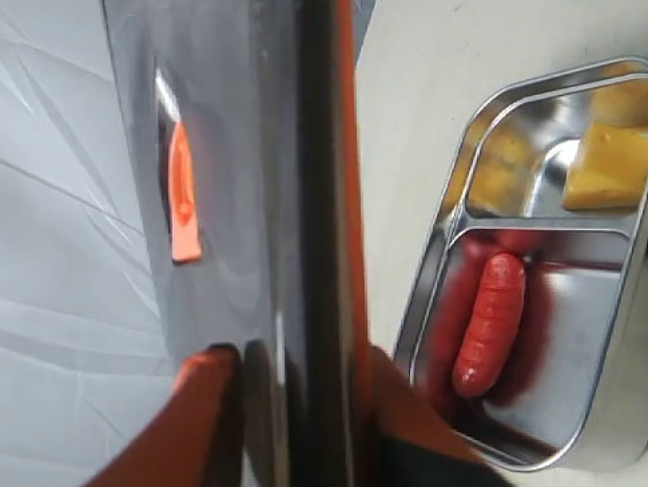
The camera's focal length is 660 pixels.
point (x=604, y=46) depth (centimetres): 46.0
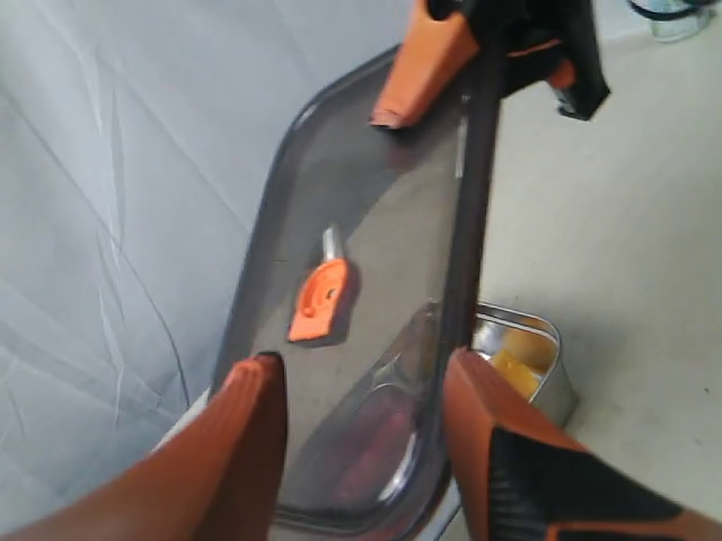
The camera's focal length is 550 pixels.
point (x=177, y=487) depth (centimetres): 7.0
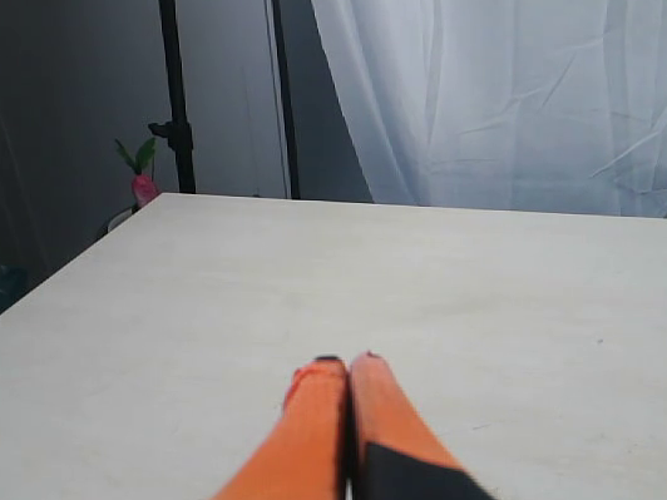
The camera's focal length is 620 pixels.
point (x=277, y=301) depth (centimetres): 53.0
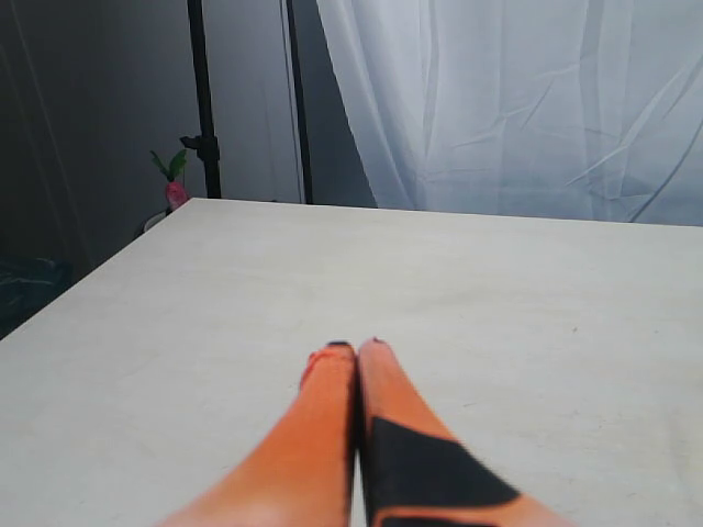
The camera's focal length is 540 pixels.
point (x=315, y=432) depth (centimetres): 8.0
